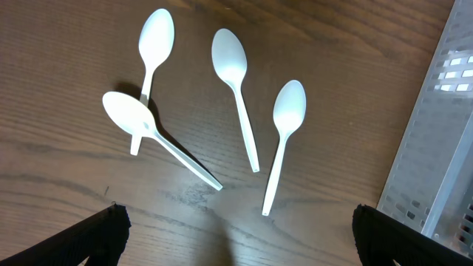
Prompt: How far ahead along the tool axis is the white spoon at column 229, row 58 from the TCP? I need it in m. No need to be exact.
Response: 0.20 m.

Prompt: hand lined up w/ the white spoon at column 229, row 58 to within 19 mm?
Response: No.

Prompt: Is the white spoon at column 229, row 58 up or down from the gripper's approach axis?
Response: Up.

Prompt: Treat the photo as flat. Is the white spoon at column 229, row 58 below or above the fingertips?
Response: Above.

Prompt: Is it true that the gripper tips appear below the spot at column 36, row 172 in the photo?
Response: Yes.

